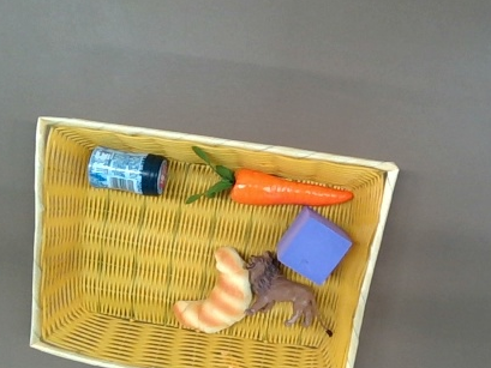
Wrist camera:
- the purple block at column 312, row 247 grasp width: 6.9 centimeters.
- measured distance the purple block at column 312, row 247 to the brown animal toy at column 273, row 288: 8.1 centimeters.
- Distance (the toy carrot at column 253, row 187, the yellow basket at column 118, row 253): 20.2 centimeters.
